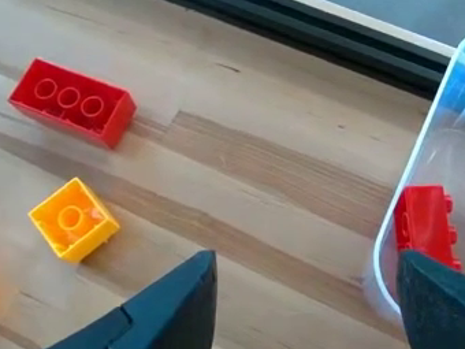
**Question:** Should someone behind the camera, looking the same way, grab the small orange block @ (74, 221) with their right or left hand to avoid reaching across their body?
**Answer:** left

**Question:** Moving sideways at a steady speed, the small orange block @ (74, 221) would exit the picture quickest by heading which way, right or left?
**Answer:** left

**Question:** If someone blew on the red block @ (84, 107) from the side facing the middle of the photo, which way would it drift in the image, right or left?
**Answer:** left

